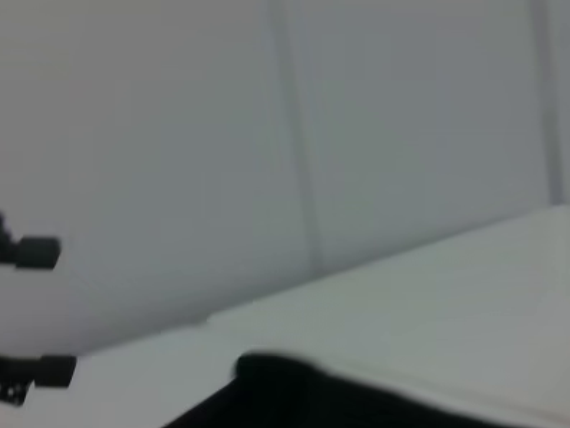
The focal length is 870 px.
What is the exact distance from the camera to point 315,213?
0.974 meters

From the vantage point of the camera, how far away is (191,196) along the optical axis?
877 mm

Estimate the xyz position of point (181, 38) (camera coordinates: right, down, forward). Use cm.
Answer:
(-10.1, -17.2, 85.3)

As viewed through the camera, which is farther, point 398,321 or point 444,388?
point 398,321

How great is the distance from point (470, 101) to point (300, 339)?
1.591 feet

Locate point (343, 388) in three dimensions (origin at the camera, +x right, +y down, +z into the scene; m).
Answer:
(0.040, 0.118, 0.585)

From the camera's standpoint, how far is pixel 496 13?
1.115 metres

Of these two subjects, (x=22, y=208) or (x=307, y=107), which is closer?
(x=22, y=208)

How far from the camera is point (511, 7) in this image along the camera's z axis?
1131 mm

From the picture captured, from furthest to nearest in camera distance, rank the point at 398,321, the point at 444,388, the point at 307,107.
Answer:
the point at 307,107
the point at 398,321
the point at 444,388

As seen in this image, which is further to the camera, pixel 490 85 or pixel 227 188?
pixel 490 85

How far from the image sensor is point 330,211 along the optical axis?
3.238ft

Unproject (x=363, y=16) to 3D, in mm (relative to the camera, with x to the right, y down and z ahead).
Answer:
(88, -221, 988)

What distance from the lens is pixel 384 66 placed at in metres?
1.012

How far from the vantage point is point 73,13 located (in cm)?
78.8

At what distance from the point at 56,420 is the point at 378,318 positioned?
303mm

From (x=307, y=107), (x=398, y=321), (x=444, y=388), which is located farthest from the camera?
(x=307, y=107)

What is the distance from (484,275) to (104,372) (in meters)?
0.401

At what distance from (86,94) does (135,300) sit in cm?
20.5

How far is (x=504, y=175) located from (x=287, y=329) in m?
0.492

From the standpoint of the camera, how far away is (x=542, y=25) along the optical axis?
1.162 meters

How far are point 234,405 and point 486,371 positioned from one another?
18.3 centimetres

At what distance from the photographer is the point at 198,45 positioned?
86.5cm
